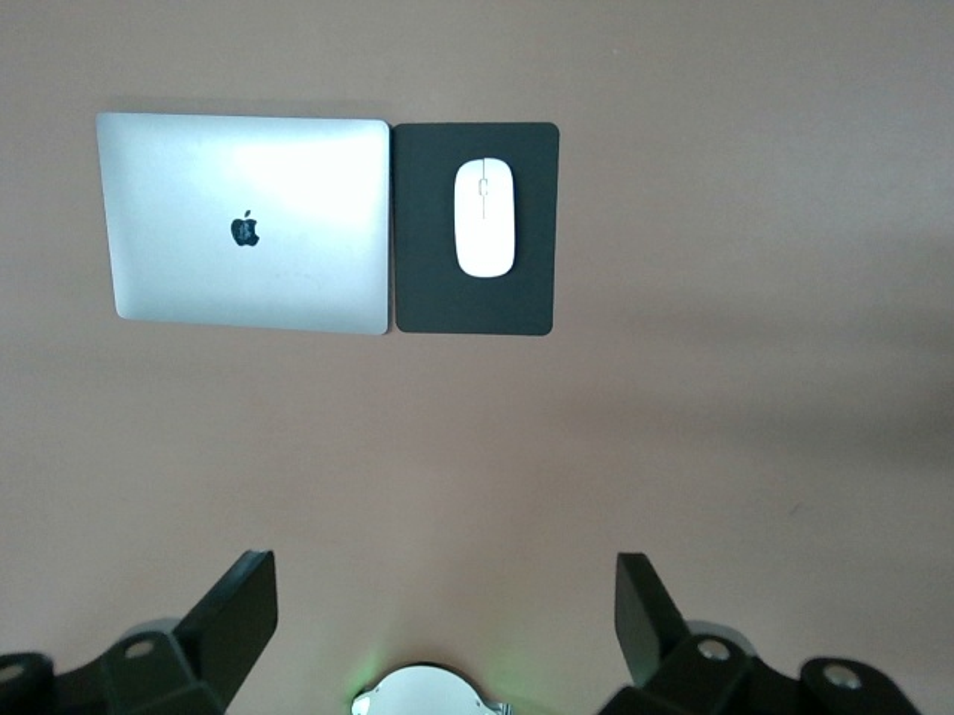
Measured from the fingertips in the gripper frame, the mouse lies 0.013 m right, 0.151 m up and 0.422 m forward.
